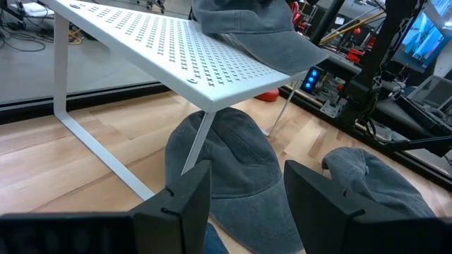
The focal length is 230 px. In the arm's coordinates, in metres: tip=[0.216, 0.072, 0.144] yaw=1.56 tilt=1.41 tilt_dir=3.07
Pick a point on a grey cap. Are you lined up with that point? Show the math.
Grey cap: at (250, 210)
Where the gripper would land if lowered straight down: below the image
Gap right in the image ≈ 0.060 m
Gap up in the image ≈ 0.088 m
Image right, in the arm's axes = (cos(yaw), sin(yaw)) = (cos(1.56), sin(1.56)) = (0.011, 1.000)
Image up, in the arm's axes = (-sin(yaw), cos(yaw)) = (-1.000, 0.011)
Move = gap right × image right + gap up × image up = 0.060 × (0.011, 1.000) + 0.088 × (-1.000, 0.011) = (-0.087, 0.061) m
Goal = tip + move = (0.216, 0.072) + (-0.087, 0.061) = (0.129, 0.133) m
Length of the move = √((-0.087)² + 0.061²) = 0.106 m
Lined up (within 0.02 m)? 0.106 ≥ 0.02, so no
